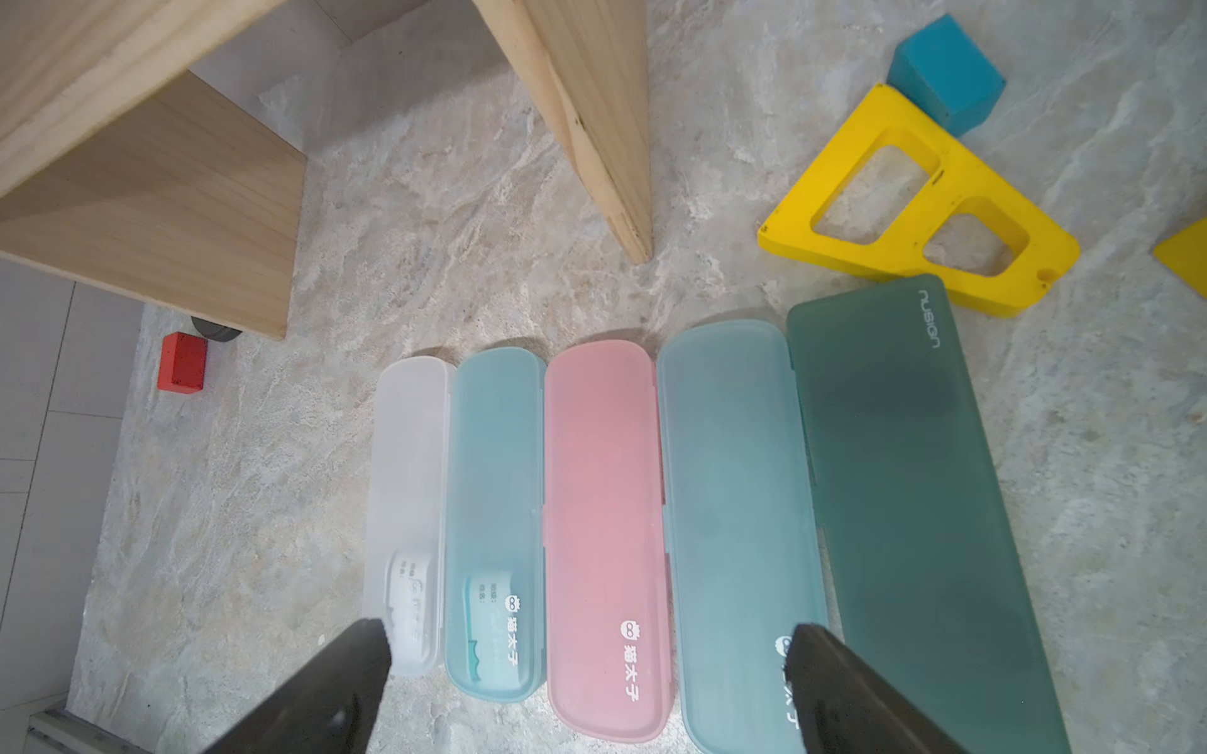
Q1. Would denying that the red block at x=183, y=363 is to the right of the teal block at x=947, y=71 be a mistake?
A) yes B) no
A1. B

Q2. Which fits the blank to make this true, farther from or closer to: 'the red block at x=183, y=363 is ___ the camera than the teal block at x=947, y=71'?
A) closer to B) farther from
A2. B

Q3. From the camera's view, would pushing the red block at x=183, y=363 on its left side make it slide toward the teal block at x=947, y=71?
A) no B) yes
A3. B

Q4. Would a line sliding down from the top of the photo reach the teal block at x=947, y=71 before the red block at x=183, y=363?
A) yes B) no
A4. A

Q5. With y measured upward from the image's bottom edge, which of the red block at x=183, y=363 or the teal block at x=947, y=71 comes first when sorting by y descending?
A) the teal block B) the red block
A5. A

